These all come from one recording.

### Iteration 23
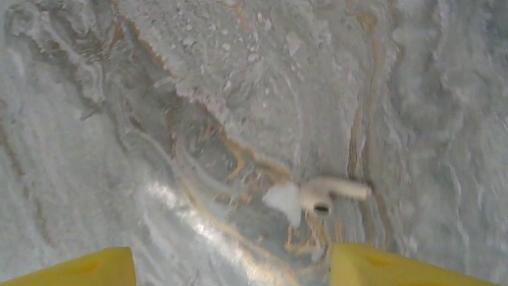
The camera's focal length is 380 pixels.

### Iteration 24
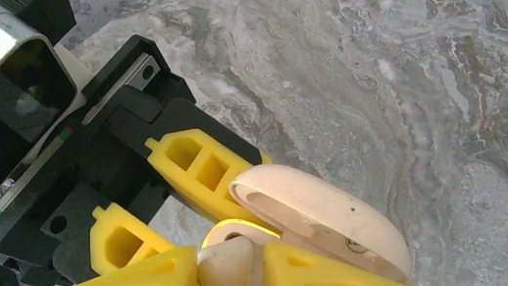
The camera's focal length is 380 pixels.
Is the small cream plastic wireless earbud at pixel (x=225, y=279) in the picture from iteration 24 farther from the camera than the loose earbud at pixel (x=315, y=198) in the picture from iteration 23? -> No
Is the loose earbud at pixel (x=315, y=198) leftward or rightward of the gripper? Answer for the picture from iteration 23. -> Right
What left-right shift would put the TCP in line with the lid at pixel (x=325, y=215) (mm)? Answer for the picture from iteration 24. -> 24 mm right
